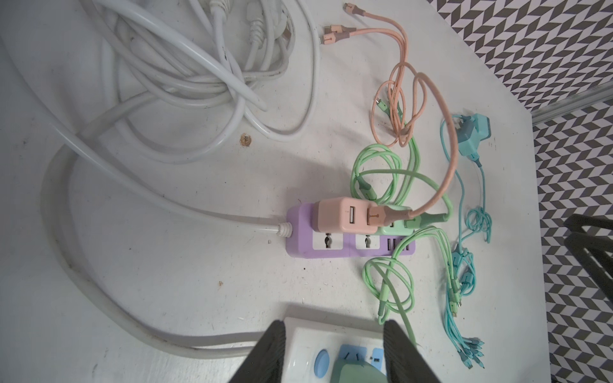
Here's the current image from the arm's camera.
With respect to the fingers, the purple power strip is located on the left.
The fingertips would draw level with the purple power strip after a forward move of 0.098 m.
